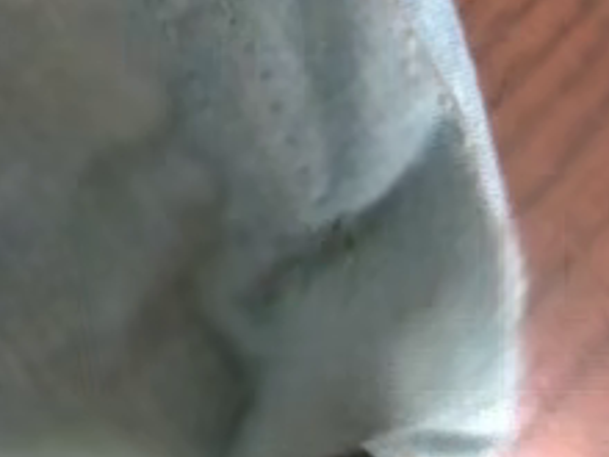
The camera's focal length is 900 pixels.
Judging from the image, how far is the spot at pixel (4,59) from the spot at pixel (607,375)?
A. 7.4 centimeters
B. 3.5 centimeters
A
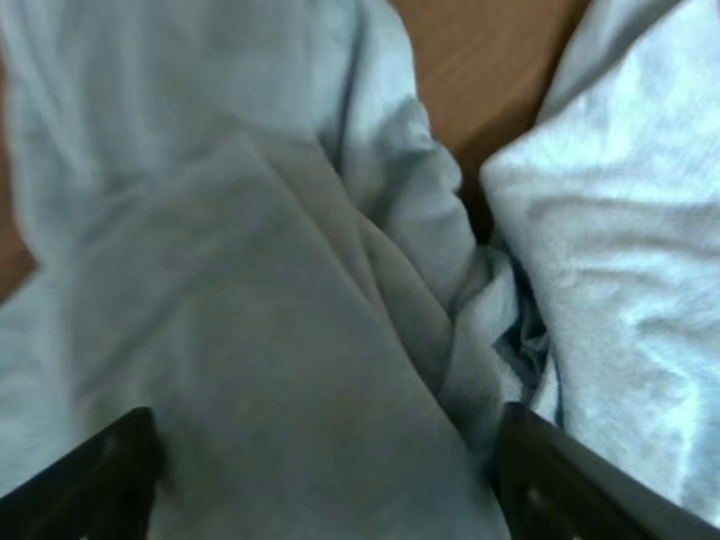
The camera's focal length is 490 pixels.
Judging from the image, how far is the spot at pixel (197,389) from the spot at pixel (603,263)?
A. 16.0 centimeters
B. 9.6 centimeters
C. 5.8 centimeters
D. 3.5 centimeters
B
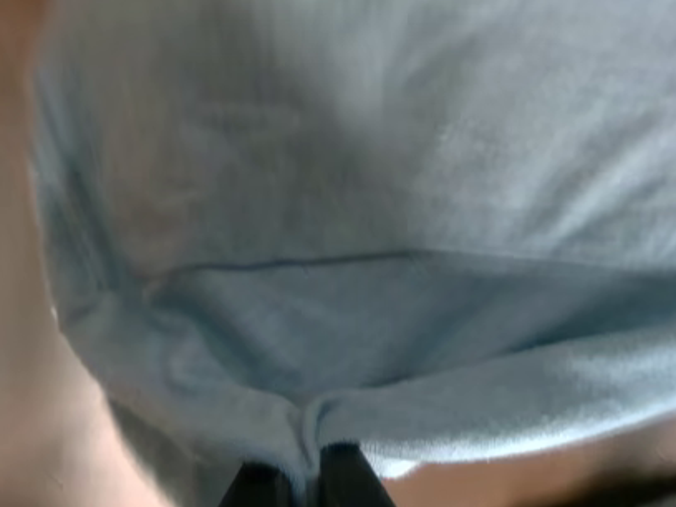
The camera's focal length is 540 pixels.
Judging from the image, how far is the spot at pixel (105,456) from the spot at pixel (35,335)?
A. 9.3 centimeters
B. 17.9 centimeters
A
